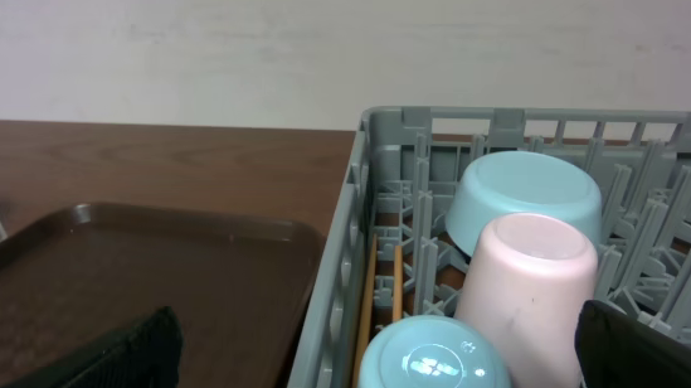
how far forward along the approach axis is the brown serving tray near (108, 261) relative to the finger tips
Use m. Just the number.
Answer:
0.233
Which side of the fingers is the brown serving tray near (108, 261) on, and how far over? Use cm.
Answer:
23.7 to the left
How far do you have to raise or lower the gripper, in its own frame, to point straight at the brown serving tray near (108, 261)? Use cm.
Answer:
14.2 down
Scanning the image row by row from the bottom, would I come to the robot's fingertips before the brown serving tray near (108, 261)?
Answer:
yes
